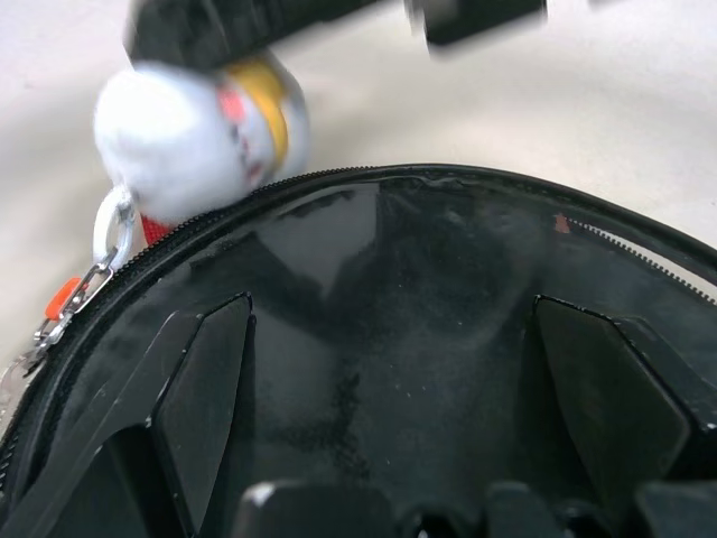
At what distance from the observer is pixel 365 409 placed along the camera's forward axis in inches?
3.74

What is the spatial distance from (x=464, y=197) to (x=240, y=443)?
0.295 ft

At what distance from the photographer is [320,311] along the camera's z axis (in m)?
0.111

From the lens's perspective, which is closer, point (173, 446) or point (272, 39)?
point (173, 446)

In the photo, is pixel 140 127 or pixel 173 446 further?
pixel 140 127

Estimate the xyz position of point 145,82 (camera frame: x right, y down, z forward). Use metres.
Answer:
(-0.054, -0.047, 0.109)

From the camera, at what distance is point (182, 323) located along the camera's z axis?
0.077 meters

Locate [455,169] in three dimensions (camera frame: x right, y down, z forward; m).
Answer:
(0.030, -0.032, 0.138)

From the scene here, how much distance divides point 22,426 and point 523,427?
0.342 ft

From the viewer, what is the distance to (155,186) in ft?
0.390

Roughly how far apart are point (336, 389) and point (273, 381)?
0.014m

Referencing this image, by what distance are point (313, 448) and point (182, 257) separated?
63 millimetres

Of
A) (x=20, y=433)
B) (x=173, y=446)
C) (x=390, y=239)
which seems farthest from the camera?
(x=390, y=239)

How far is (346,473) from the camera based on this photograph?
8.6cm

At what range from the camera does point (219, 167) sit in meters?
0.121

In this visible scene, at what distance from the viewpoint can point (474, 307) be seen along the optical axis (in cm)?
11.0

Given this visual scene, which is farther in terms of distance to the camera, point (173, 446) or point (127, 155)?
point (127, 155)

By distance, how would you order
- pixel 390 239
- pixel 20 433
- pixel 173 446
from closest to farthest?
pixel 173 446, pixel 20 433, pixel 390 239

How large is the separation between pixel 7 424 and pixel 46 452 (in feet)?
0.064

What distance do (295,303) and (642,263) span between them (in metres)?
0.090

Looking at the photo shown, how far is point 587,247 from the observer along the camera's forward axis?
11.7cm

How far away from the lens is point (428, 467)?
3.44 inches

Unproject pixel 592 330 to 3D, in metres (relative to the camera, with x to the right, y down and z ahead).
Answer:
(0.043, 0.011, 0.080)
